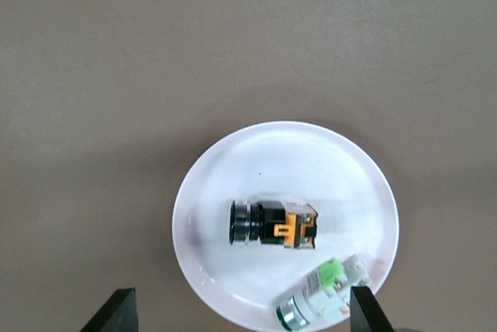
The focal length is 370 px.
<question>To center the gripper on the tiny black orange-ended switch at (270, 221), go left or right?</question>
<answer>right</answer>
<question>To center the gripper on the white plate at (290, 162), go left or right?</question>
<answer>right</answer>
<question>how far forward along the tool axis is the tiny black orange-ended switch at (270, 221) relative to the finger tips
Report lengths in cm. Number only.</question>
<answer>11.0</answer>
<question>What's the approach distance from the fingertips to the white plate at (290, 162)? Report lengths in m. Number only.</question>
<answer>0.143</answer>
